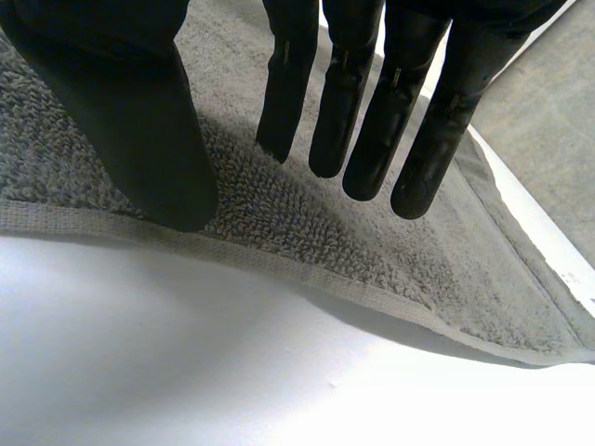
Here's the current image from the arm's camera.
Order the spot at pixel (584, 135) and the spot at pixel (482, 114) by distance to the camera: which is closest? spot at pixel (584, 135)
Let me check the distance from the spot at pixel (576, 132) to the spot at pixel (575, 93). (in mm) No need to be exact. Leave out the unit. 80
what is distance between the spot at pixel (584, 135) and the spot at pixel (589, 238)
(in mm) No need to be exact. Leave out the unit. 184
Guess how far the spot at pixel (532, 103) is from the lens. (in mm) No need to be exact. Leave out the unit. 716
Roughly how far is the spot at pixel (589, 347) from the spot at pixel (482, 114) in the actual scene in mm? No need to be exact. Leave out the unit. 666
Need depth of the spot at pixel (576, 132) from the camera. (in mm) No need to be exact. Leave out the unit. 632
